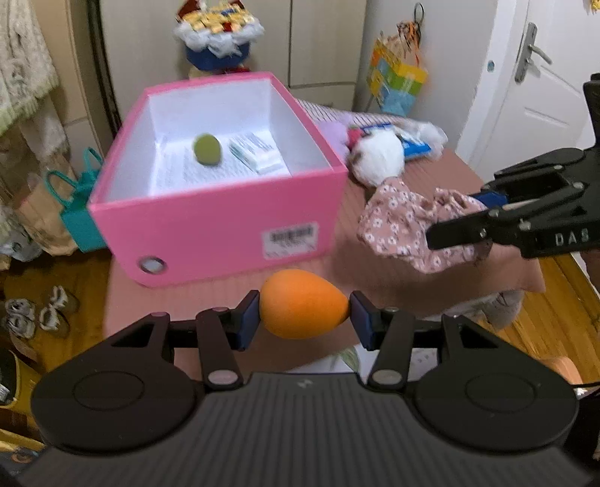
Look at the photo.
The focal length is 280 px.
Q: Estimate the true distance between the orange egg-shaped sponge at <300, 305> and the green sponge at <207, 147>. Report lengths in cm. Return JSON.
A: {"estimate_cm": 32.3}
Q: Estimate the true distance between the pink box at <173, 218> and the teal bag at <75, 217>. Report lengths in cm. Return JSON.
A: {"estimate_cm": 85.6}
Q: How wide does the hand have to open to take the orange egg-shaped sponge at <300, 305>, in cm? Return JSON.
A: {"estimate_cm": 4.6}
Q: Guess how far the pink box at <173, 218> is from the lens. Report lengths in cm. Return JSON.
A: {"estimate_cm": 19.6}
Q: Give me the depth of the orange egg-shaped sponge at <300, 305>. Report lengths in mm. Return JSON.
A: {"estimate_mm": 133}
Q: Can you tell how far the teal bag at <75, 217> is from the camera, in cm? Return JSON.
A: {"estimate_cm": 72.0}
